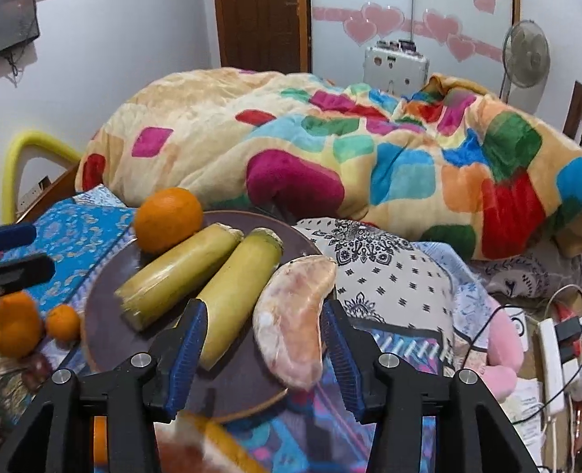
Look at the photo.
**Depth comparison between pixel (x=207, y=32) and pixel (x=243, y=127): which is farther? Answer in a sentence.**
Of pixel (x=207, y=32) and pixel (x=243, y=127), the more distant from the viewpoint is pixel (x=207, y=32).

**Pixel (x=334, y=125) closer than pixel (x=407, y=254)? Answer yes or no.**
no

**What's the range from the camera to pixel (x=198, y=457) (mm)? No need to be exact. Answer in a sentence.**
The estimated depth of pixel (x=198, y=457) from the camera is 94 mm.

